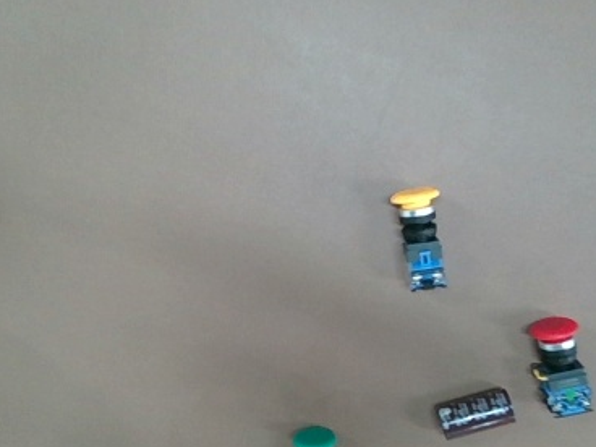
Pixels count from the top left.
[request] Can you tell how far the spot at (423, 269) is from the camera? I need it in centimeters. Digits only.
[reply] 50.2
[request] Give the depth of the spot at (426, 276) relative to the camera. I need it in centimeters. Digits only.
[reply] 50.4
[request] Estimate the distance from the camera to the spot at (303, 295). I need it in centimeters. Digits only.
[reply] 54.7
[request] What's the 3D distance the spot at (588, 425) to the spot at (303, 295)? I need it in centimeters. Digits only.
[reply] 27.5
